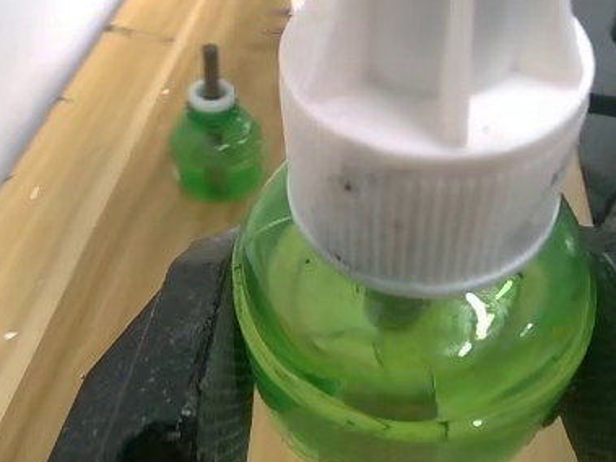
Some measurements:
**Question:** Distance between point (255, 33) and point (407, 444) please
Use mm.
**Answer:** 372 mm

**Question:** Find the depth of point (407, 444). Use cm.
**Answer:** 6.7 cm

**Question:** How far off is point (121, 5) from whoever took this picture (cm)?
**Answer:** 44.2 cm

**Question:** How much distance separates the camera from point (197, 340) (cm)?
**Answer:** 6.7 cm

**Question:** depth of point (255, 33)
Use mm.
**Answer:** 405 mm

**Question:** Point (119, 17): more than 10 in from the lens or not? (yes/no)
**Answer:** Yes

